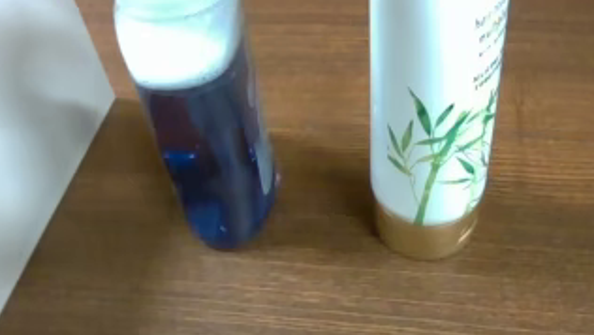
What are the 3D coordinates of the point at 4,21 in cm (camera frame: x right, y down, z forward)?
(-11.8, -5.9, 27.2)

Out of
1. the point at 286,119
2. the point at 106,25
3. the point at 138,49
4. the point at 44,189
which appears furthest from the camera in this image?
the point at 106,25

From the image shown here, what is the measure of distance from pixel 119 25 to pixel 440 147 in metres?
0.120

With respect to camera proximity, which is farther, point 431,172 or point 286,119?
point 286,119

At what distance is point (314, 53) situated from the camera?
0.388m

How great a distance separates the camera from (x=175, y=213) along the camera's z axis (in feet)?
1.007

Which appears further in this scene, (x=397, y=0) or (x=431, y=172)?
(x=431, y=172)

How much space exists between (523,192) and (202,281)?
0.520 ft

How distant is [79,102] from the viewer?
1.095 feet

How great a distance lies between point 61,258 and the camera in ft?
0.967

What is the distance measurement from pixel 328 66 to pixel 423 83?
0.591 feet

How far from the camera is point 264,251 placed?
0.932ft

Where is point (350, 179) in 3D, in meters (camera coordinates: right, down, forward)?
(0.028, 0.006, 0.309)

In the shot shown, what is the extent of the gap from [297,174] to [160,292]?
3.54 inches

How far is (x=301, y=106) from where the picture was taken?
1.162 ft

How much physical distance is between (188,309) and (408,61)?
0.471 feet

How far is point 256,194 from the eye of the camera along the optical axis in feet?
0.907

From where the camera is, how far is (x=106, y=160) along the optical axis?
1.110 feet

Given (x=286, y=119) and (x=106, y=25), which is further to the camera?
(x=106, y=25)

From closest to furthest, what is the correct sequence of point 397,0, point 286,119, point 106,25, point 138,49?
point 397,0 < point 138,49 < point 286,119 < point 106,25

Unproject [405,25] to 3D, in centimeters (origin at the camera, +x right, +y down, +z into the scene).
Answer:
(3.4, -4.4, 19.0)

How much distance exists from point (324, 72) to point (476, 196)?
0.156 m

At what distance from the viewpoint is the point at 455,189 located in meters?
0.236
